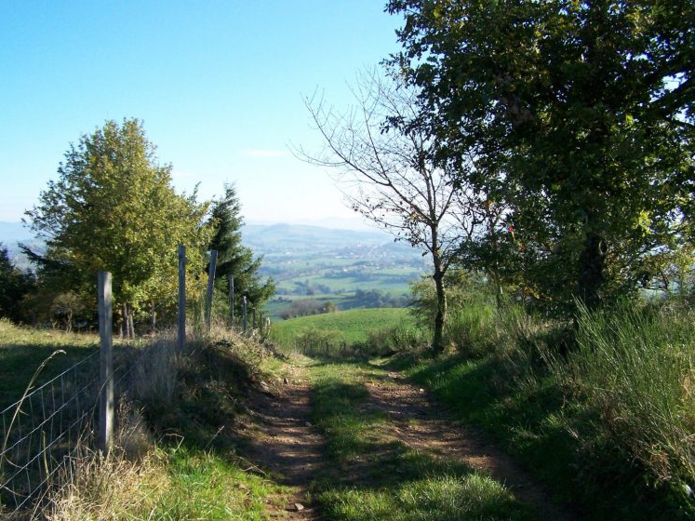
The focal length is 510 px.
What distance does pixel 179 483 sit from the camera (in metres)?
4.27

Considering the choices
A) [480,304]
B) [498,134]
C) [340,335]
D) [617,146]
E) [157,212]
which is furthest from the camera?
[340,335]

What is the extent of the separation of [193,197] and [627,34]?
23804 millimetres

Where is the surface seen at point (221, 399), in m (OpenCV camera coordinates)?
(-1.70, 1.88, 6.96)

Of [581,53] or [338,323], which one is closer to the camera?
[581,53]

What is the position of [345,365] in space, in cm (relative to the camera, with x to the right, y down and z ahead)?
(-6, 324, 1594)

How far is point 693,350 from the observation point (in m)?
4.44

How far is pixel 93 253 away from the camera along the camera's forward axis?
18409 mm

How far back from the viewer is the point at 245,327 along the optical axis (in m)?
13.3

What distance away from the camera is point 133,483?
3.89m

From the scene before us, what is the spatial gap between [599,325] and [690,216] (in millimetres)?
2987

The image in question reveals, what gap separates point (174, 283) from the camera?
881 inches

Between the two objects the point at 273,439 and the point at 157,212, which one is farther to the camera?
the point at 157,212

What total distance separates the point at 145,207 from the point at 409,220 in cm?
1017

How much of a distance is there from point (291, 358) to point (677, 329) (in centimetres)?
1267

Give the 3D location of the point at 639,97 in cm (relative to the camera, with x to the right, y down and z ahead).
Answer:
(381, -213, 675)

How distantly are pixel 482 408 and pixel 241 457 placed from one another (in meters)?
3.77

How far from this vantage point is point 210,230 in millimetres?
26197

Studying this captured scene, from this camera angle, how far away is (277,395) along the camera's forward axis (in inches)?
358

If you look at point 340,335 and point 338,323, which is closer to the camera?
point 340,335

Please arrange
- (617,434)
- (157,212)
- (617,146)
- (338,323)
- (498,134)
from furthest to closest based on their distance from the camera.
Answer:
1. (338,323)
2. (157,212)
3. (498,134)
4. (617,146)
5. (617,434)

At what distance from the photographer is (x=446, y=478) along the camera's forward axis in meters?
4.87

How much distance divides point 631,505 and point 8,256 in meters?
37.8
